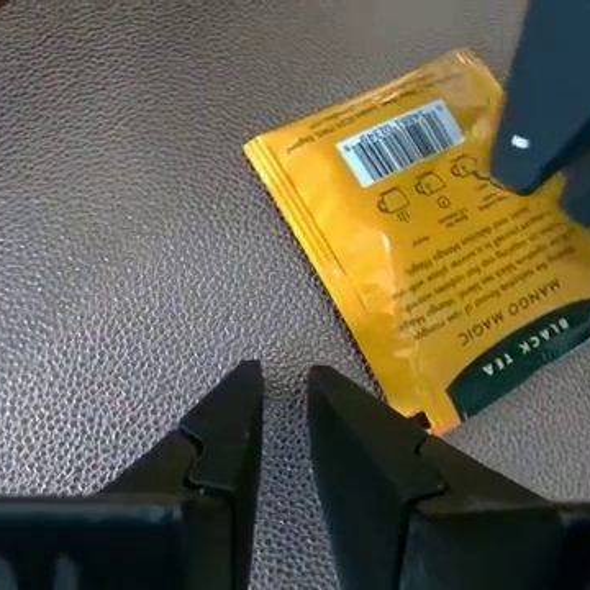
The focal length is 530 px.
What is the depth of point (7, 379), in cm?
10.1
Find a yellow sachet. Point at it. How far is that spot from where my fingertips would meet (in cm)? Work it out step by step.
Where the fingertips would meet: pixel (294, 393), depth ≈ 11.0 cm
Yellow sachet: pixel (472, 281), depth ≈ 10.9 cm
Ahead = object depth − fingertip depth = 10.9 − 11.0 = -0.1 cm
Right of the fingertips ≈ 3.7 cm
Down from the fingertips ≈ -2.3 cm
Total distance = √(ahead² + right² + down²) = √((-0.1)² + 3.7² + (-2.3)²) = 4.4 cm
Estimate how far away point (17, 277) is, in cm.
10.5
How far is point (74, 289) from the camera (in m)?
0.106
